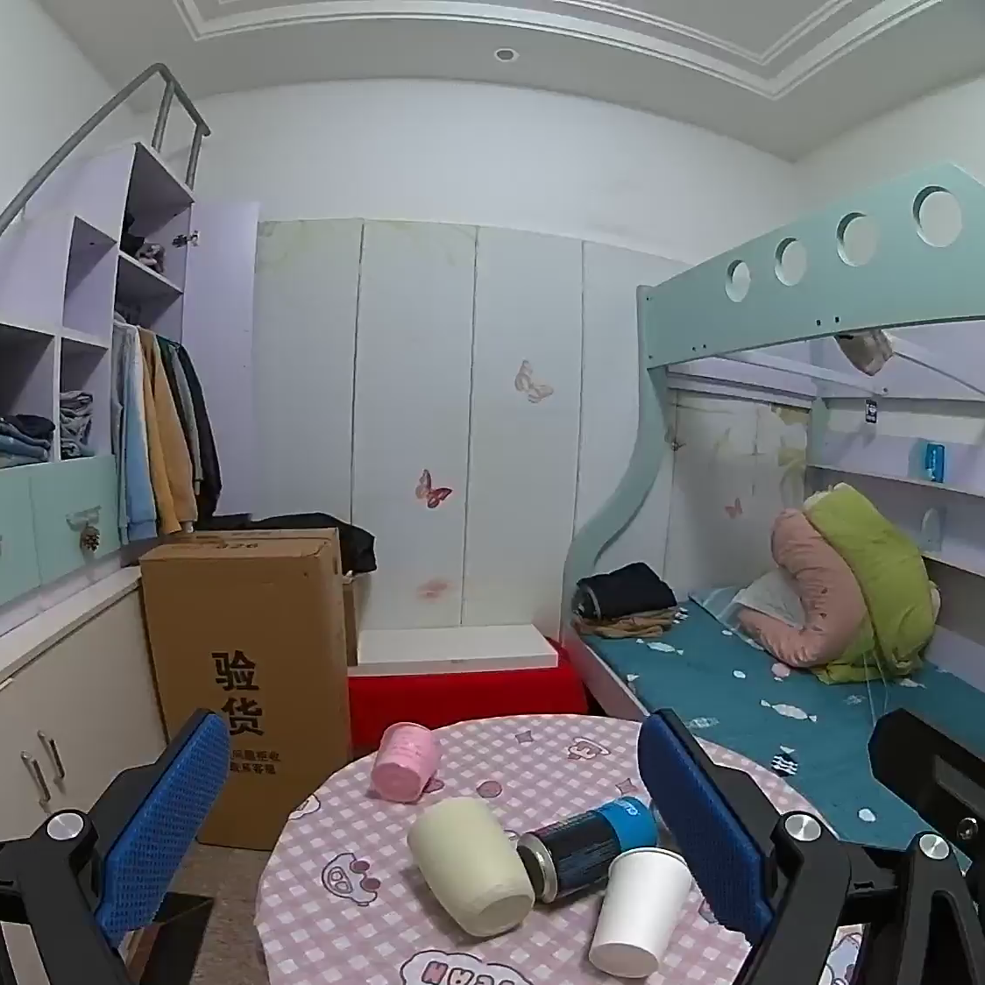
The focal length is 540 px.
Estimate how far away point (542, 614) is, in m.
1.92
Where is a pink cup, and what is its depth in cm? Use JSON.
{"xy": [405, 762], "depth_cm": 50.5}
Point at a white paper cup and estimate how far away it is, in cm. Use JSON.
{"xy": [640, 912], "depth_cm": 29.2}
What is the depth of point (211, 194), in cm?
146.1
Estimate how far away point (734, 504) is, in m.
1.88
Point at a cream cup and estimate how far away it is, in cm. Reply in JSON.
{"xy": [473, 868], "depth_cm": 34.2}
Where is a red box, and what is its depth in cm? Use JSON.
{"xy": [469, 692], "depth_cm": 153.5}
